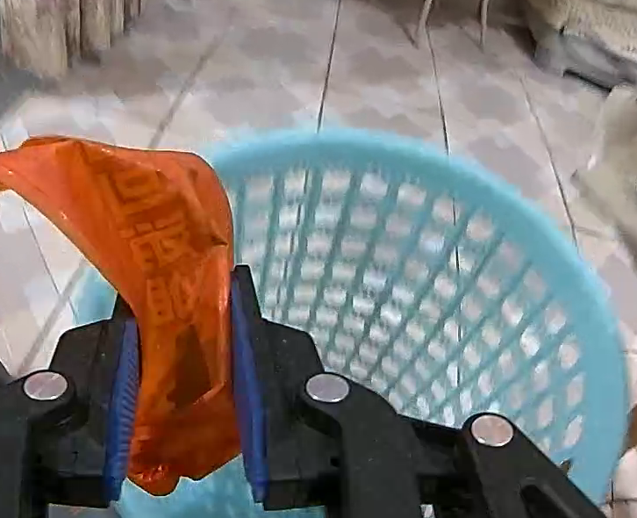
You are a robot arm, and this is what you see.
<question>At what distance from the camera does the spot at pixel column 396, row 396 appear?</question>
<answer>From the look of it, the spot at pixel column 396, row 396 is 410 mm from the camera.</answer>
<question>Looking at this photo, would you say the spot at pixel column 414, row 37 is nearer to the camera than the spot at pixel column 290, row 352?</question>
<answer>No.</answer>
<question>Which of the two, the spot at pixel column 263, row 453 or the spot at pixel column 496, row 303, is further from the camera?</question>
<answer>Of the two, the spot at pixel column 263, row 453 and the spot at pixel column 496, row 303, the farther is the spot at pixel column 496, row 303.</answer>
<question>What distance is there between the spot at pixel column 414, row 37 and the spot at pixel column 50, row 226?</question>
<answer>The spot at pixel column 414, row 37 and the spot at pixel column 50, row 226 sit about 1237 mm from each other.</answer>
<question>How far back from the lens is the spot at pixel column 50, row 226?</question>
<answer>In this image, the depth of the spot at pixel column 50, row 226 is roughly 814 mm.</answer>
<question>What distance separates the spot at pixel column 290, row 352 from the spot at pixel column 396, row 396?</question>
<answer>Between the spot at pixel column 290, row 352 and the spot at pixel column 396, row 396, the distance is 336 mm.</answer>
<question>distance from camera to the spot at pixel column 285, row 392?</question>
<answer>From the viewpoint of this photo, the spot at pixel column 285, row 392 is 85 mm away.</answer>
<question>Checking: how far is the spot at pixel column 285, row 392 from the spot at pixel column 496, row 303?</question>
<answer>The vector from the spot at pixel column 285, row 392 to the spot at pixel column 496, row 303 has a length of 259 mm.</answer>
